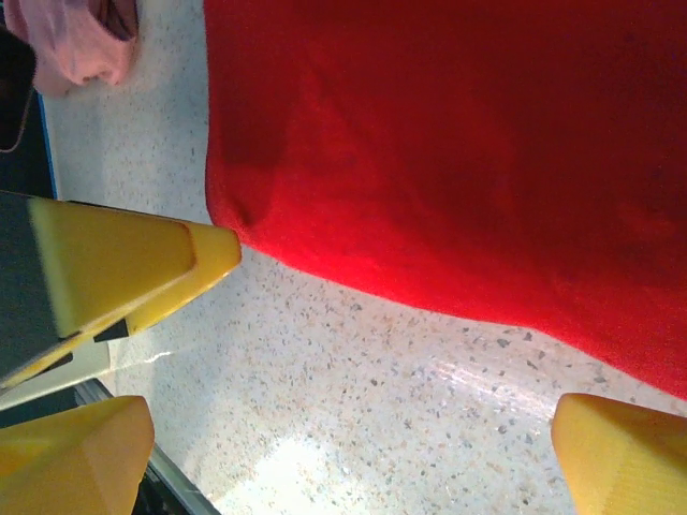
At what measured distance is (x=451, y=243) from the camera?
0.125 meters

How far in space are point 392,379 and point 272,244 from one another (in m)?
0.082

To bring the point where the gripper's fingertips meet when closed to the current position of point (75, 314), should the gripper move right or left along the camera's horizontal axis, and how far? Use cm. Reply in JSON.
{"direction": "left", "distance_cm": 6.7}

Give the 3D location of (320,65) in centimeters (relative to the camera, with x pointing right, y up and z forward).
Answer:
(-0.9, 6.8, 14.5)

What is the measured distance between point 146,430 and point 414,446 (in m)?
0.130

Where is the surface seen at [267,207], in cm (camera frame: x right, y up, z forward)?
(-3.2, 2.2, 17.3)

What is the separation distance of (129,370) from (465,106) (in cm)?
46.7

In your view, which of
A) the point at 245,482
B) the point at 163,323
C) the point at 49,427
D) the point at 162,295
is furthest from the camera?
the point at 163,323

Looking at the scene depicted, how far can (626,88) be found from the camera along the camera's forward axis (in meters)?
0.100

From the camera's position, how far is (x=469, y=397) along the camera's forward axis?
0.165 meters

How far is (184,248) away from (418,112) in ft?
0.267

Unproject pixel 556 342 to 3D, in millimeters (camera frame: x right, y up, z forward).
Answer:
(70, -27, 138)

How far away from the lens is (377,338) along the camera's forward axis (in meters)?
0.194

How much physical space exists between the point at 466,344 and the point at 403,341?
31mm

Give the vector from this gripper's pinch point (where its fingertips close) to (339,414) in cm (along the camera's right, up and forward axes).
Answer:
(-0.4, -4.6, 12.9)

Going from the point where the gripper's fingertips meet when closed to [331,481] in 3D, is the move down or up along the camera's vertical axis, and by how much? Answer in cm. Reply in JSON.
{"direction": "down", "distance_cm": 9.0}

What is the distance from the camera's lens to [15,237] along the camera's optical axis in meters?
0.098

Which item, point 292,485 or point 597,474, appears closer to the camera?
point 597,474

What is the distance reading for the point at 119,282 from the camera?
0.360 ft

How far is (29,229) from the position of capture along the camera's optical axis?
0.099 m

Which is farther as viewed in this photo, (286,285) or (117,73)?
(117,73)

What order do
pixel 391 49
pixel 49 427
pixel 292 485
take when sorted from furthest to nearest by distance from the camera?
pixel 292 485
pixel 391 49
pixel 49 427

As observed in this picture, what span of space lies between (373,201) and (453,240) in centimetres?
3.0

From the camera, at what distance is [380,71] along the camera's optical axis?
133 millimetres

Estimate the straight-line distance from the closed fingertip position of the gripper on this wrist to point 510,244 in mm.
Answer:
63

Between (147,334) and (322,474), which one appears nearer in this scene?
(322,474)

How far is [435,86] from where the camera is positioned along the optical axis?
124mm
